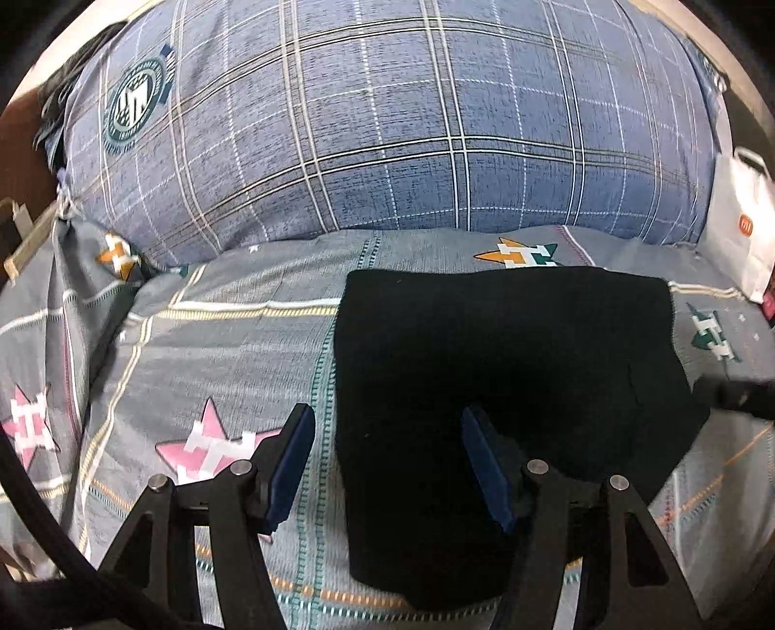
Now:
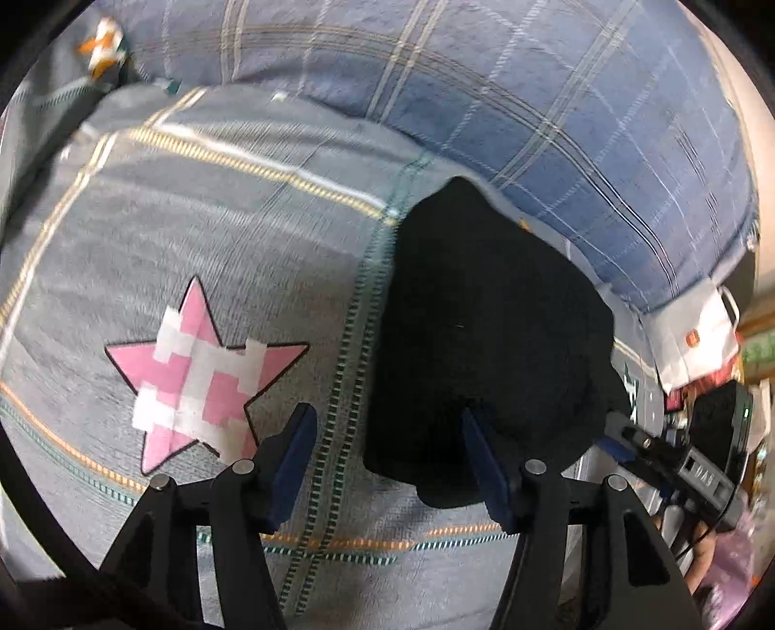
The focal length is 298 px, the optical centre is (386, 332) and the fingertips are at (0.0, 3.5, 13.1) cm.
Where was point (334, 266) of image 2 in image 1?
[299, 365]
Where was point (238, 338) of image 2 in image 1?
[237, 432]
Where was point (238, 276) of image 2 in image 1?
[234, 391]
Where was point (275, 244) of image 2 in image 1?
[256, 362]
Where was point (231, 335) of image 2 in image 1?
[232, 431]
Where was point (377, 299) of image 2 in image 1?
[336, 376]
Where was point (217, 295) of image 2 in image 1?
[222, 406]
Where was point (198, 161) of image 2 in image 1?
[204, 322]
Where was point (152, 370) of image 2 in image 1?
[183, 457]
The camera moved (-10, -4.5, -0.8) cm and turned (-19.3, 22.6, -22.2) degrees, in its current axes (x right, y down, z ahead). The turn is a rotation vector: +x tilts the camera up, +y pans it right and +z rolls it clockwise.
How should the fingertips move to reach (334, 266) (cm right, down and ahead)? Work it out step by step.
In image 1: (299, 365)
Lens distortion: small
With the camera's turn undone = (299, 365) rotated by (19.3, -22.6, 22.2) degrees = (154, 186)
Disparity in x = 154 - 334 = -180 px
Pixels from centre = 154 - 386 = -232 px
Depth = (focal length × move right - pixels from centre × move ahead) / disparity = (298 × (-10) - (-232) × (-0.8)) / (-180) = (-2980 - 185.6) / (-180) = -3165.6 / (-180) = 17.6 cm
Right of the camera = (x - centre x) × depth / focal length = (334 - 386) × 17.6 / 298 = -3.1 cm
Down from the camera = (y - centre y) × depth / focal length = (266 - 332) × 17.6 / 298 = -3.9 cm
Offset = (right, down, depth) - fingertips = (-3.1, -3.9, 17.6) - (0.0, 3.5, 13.1) = (-3.1, -7.4, 4.5) cm
If I closed now, would that point be between the fingertips? no
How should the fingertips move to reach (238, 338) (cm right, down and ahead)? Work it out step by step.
In image 1: (237, 432)
Lens distortion: too large to triangulate
Depth ≈ 14.0 cm
Right of the camera ≈ -7.7 cm
Down from the camera ≈ 0.3 cm
Offset = (right, down, depth) - fingertips = (-7.7, 0.3, 14.0) - (0.0, 3.5, 13.1) = (-7.7, -3.2, 0.9) cm
If I closed now, would that point be between the fingertips? no
